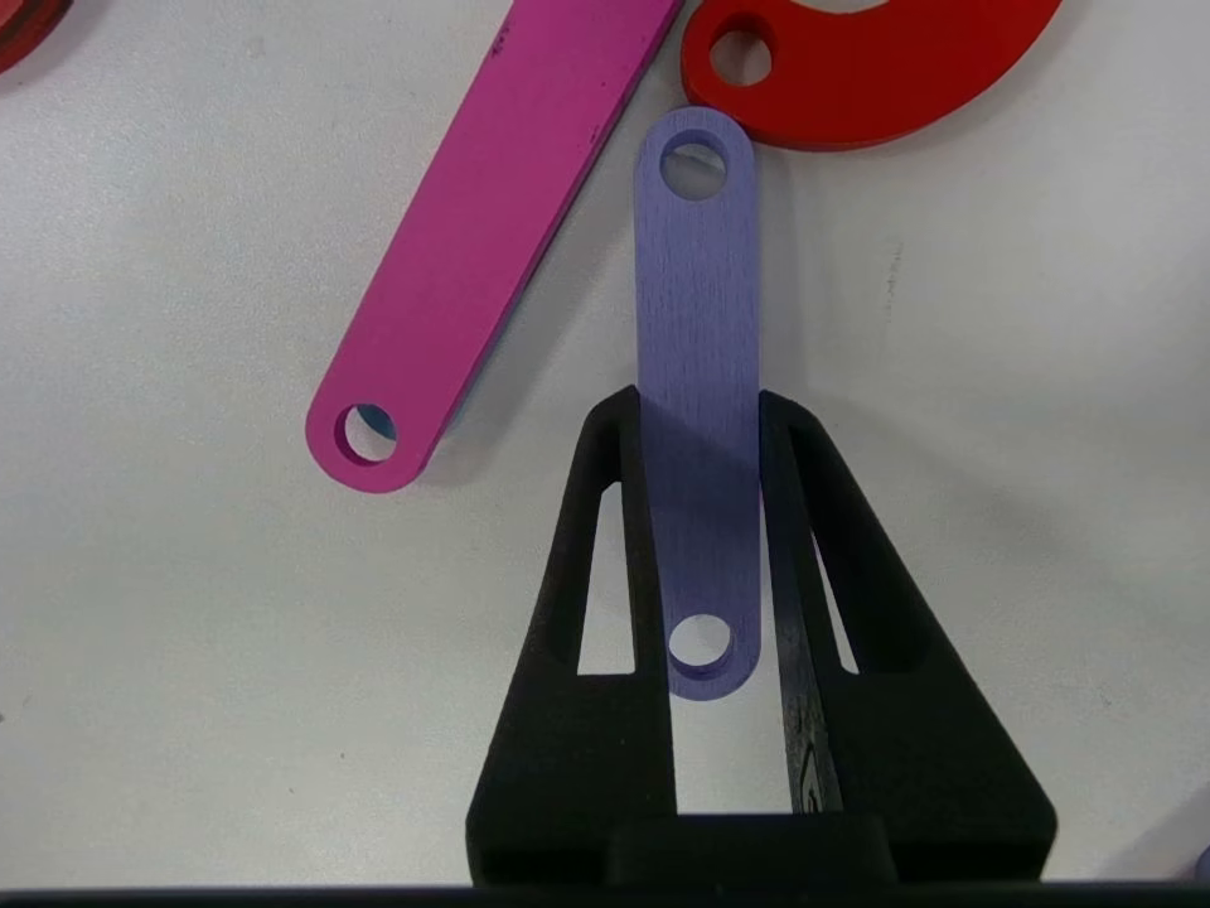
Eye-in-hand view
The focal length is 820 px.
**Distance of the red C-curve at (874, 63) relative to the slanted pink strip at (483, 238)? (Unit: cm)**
6.3 centimetres.

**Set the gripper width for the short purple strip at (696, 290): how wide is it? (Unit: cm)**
1.6 centimetres.

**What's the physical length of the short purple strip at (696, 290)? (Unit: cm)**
8.8 centimetres.

